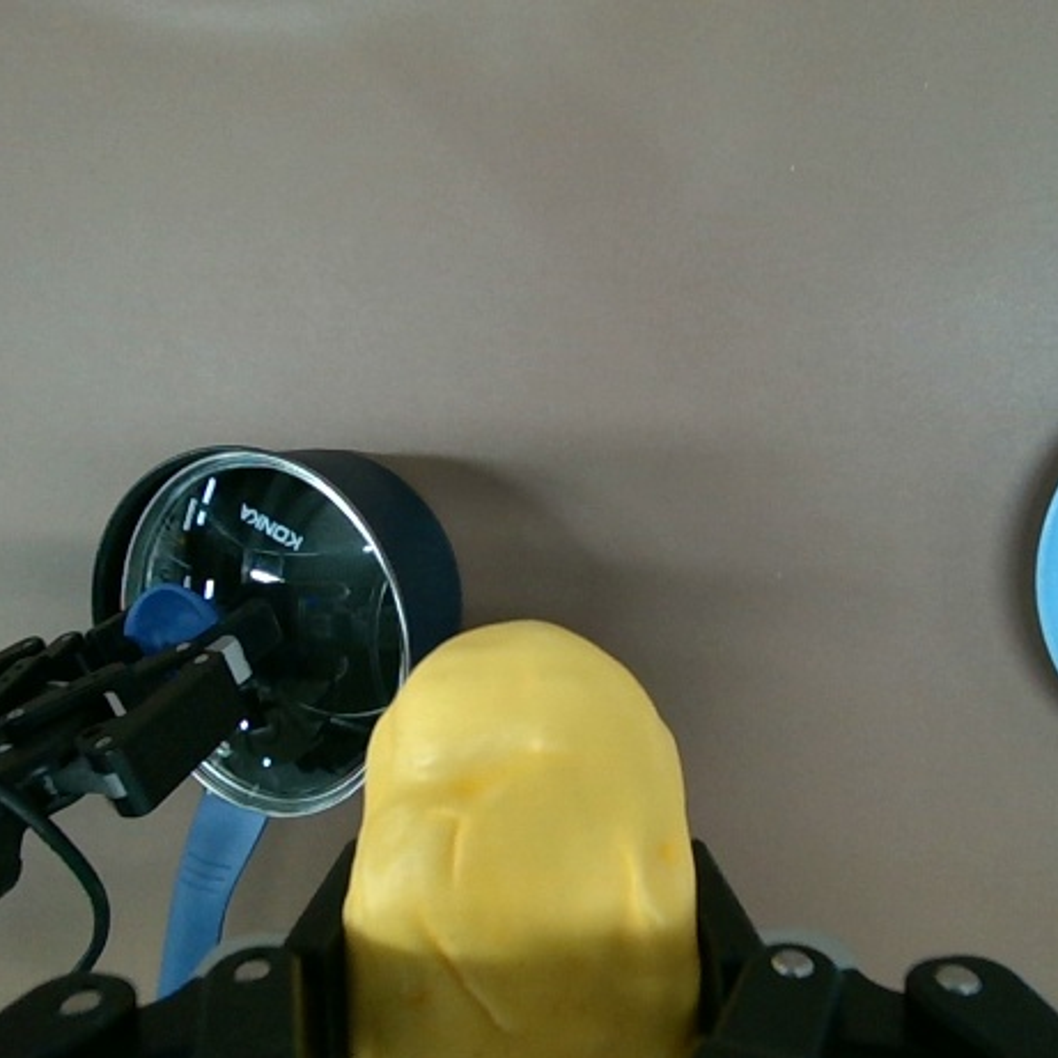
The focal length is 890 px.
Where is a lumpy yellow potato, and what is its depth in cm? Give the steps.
Pixel: (519, 912)
Endpoints: (356, 861), (691, 861)
Apparent span = 691 - 356 = 335 px
Real span ≈ 4.8 cm
Distance from the camera = focal length · real span / apparent span = 890 · 4.8 / 335 = 12.8 cm
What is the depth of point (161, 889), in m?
0.56
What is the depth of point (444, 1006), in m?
0.12
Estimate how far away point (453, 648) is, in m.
0.14
